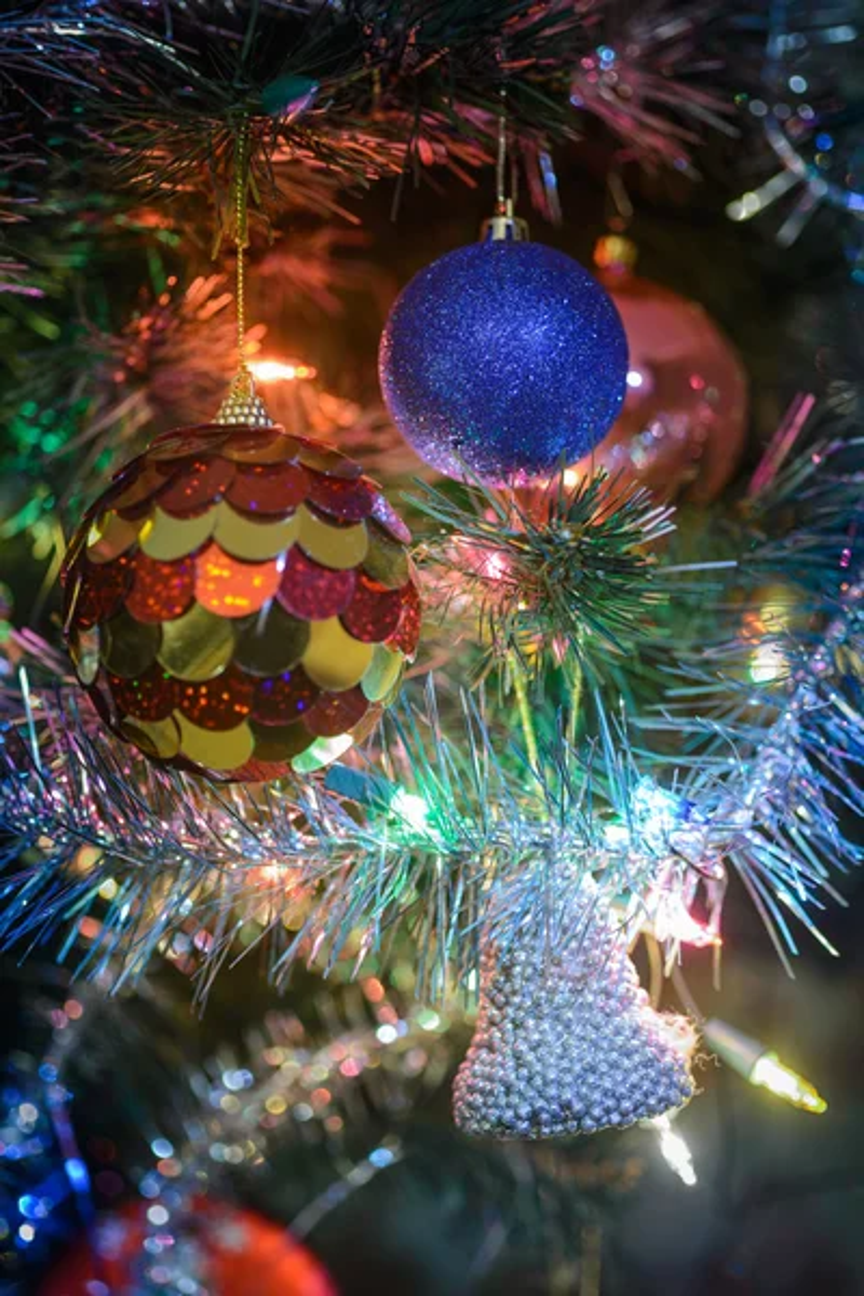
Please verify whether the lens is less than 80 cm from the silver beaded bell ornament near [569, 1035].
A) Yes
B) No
A
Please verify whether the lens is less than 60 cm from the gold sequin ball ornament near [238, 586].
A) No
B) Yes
B
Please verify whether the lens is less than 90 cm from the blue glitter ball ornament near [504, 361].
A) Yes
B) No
A
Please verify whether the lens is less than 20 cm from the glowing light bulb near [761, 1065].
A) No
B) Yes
A
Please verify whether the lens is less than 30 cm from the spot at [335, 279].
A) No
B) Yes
A
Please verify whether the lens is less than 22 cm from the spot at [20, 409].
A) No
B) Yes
A
